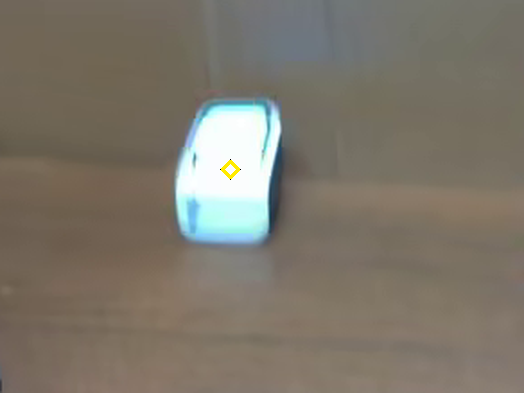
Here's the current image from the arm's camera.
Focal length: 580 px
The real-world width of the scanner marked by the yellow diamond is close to 98 millimetres.
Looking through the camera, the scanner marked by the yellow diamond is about 545 millimetres away.
